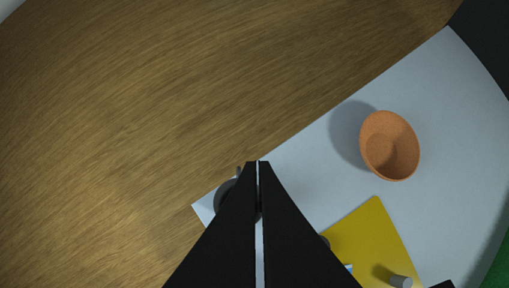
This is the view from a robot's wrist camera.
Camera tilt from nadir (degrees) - 20°
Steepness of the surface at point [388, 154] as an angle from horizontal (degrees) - 0°
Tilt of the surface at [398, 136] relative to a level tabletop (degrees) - 43°
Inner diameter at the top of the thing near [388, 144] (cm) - 17.2 cm
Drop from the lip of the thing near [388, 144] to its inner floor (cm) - 5.0 cm
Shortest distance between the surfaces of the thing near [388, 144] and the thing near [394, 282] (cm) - 22.1 cm
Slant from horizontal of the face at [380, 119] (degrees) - 55°
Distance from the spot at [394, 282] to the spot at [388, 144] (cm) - 34.2 cm
